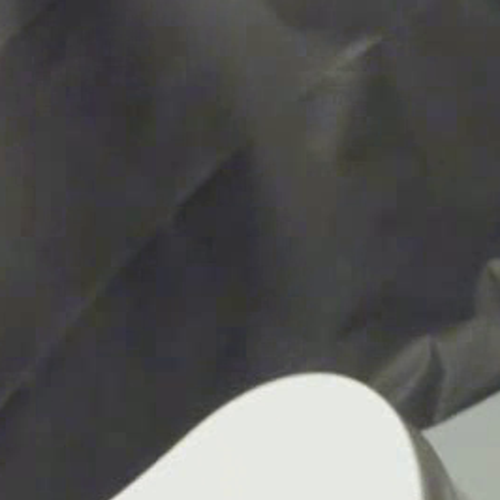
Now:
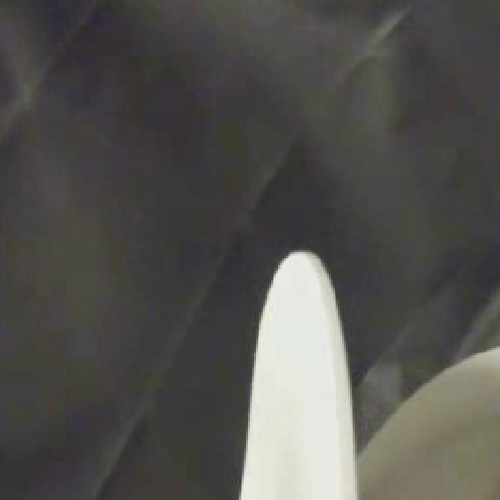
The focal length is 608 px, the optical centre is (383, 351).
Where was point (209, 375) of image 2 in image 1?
[89, 363]
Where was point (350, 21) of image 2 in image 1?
[321, 38]
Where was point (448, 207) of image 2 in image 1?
[372, 248]
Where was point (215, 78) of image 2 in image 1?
[175, 68]
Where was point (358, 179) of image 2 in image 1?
[286, 200]
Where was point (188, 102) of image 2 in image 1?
[142, 87]
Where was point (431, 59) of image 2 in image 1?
[394, 92]
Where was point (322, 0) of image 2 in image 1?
[302, 12]
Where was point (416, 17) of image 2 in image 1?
[391, 47]
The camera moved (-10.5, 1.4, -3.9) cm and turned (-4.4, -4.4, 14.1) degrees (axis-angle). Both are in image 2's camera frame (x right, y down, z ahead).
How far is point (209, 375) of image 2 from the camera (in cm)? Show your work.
In image 1: (89, 363)
Lens distortion: too large to triangulate
Depth by eye: about 96.1 cm
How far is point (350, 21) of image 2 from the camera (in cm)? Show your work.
In image 1: (321, 38)
Lens distortion: too large to triangulate
Depth by eye: about 73.2 cm
